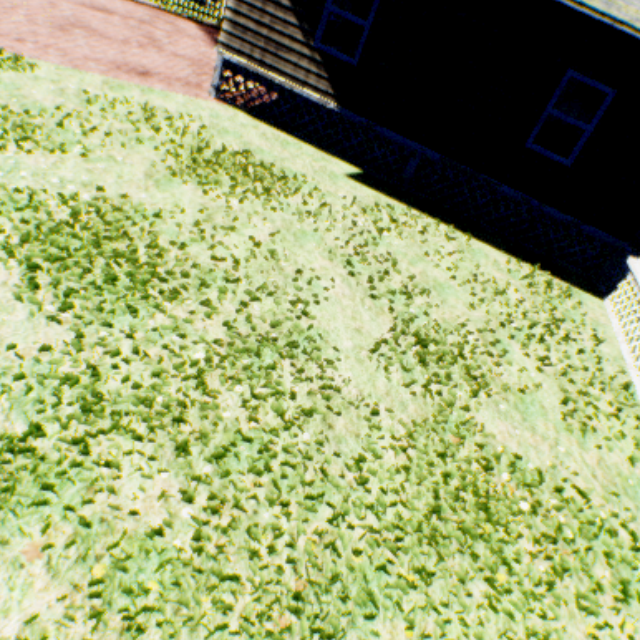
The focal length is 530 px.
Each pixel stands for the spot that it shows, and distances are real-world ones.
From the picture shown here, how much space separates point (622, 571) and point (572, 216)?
8345mm

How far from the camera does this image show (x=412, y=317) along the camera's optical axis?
746 cm

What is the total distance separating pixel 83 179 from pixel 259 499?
5399mm

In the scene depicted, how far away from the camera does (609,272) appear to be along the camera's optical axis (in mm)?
11675

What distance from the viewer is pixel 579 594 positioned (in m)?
4.55

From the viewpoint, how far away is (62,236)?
244 inches

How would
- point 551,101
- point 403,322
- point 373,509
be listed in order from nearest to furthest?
point 373,509 → point 403,322 → point 551,101

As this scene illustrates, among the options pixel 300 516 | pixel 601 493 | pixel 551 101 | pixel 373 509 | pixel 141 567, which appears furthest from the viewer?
pixel 551 101

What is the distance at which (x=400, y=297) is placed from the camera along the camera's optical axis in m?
7.82

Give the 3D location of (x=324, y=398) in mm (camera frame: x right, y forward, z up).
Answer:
(53, 5502, -824)

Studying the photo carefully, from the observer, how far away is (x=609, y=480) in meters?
6.09

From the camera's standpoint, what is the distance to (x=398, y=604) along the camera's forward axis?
3.89 metres

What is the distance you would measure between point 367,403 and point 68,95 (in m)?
8.05

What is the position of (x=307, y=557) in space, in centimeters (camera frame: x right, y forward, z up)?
(-9, 399, -180)

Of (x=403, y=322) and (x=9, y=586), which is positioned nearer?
(x=9, y=586)

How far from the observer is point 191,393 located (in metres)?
4.95

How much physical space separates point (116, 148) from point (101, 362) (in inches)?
198

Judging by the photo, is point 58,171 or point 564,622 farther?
point 58,171

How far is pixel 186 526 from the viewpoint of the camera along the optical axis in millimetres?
3880

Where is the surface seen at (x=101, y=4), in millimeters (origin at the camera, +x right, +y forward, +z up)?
(-6557, 16441, 9533)

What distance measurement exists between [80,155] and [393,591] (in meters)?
7.18

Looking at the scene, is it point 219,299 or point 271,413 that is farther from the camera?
point 219,299

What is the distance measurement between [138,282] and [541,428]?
16.6 feet
